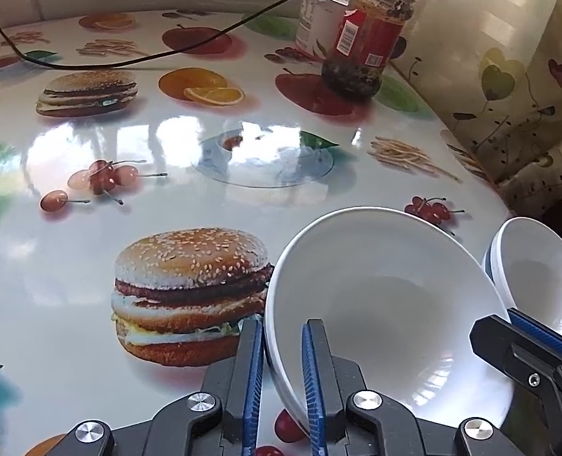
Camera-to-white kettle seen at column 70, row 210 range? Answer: I can't find the white kettle in this picture.
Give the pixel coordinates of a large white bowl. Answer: column 399, row 304
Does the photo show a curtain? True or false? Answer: true
